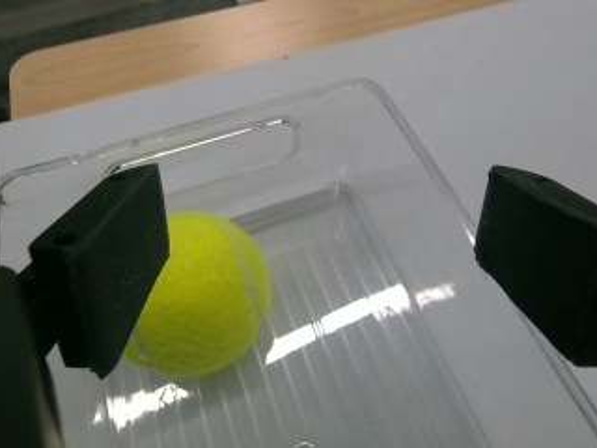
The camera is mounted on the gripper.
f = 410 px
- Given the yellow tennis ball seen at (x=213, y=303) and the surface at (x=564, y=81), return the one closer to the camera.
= yellow tennis ball seen at (x=213, y=303)
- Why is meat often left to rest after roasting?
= Resting helps the meat keep its juices when it is cut.
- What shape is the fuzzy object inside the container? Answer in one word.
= Spherical
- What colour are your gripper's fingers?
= Black
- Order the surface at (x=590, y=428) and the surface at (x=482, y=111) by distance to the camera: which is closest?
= surface at (x=590, y=428)
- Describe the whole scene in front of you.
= A clear plastic container with a tennis ball inside sits on a pale surface. Dark gripper fingers reach in from the left and right sides of the view. A strip of light wood is visible in the background.
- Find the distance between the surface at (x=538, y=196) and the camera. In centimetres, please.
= 8.3
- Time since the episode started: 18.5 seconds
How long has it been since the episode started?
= 18.5 seconds
